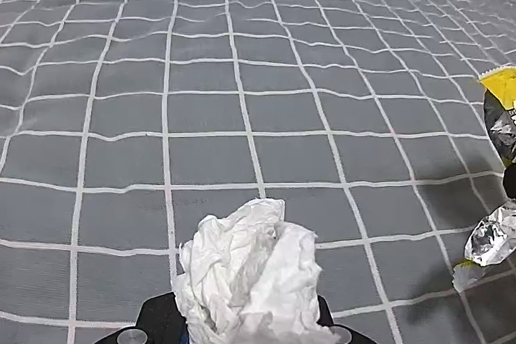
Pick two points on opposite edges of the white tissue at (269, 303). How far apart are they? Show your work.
True span: about 3.1 cm
Endpoints: (188, 329), (316, 289)
Span in pixels = sqrt((316 - 188)^2 + (329 - 289)^2) = 134 px
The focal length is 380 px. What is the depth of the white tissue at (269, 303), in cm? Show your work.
Depth = focal length * true span / span in pixels = 380 * 3.1 / 134 = 8.8 cm
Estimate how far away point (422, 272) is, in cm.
17.9
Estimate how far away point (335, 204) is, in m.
0.20
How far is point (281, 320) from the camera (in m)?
0.07
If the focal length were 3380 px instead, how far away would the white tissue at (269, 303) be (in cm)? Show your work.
Depth = focal length * true span / span in pixels = 3380 * 3.1 / 134 = 78.2 cm
